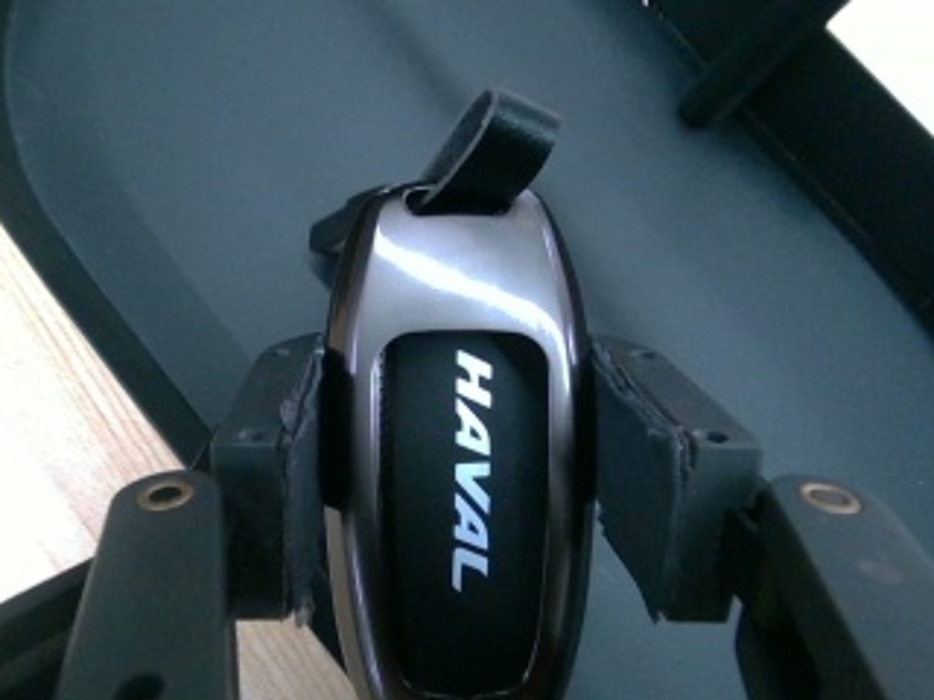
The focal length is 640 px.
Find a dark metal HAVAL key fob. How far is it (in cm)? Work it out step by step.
Location: (456, 471)
Endpoints: (325, 441), (582, 441)
Size in the image = 582 − 325 = 257 px
True size ≈ 3.4 cm
Distance from the camera = focal length × true size / size in the image = 640 × 3.4 / 257 = 8.5 cm
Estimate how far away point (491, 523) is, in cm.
8.4
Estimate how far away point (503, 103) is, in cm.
7.3
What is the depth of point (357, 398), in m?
0.083
